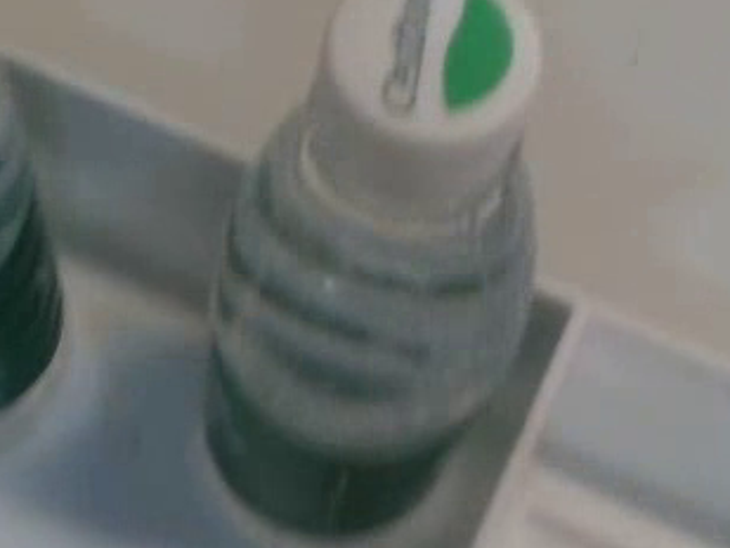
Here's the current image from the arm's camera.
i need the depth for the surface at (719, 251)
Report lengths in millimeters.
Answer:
426 millimetres
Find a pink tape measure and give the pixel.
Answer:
no pink tape measure in this image
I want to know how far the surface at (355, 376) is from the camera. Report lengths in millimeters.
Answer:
267 millimetres
